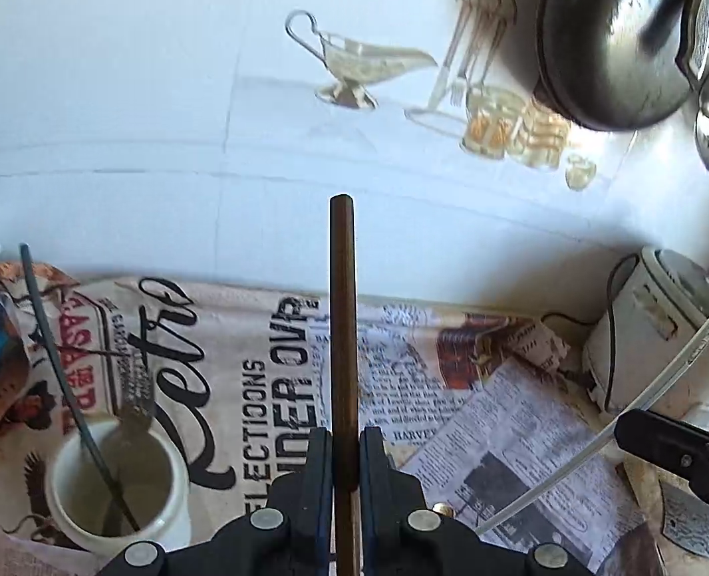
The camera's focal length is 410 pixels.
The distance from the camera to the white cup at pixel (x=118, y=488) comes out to 21 cm.
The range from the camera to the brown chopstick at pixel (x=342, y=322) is 13 cm.
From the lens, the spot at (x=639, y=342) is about 41 cm away.
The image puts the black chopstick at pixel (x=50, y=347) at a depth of 19 cm.
